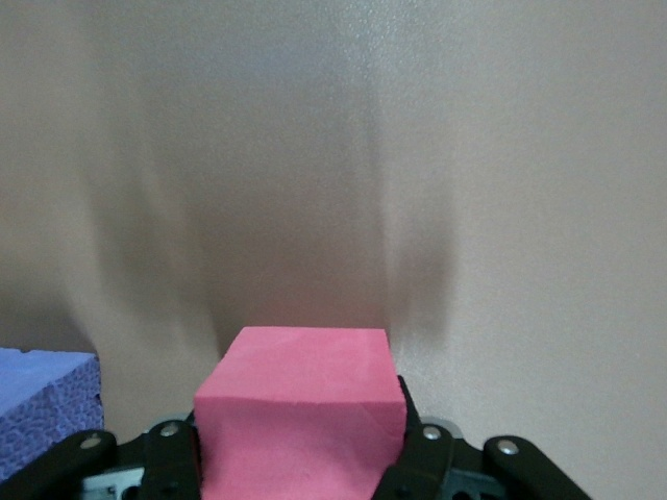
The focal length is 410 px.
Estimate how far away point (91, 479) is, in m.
0.10
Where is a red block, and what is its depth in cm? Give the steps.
Position in the image: (299, 410)
Edges: (195, 413), (405, 413)
Size in pixels = 405 − 195 = 210 px
True size ≈ 5.9 cm
Distance = focal length × true size / size in pixels = 410 × 5.9 / 210 = 11.5 cm
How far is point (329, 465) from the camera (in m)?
0.12
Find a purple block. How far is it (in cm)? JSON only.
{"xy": [49, 390], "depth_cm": 14.7}
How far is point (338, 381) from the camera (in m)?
0.12
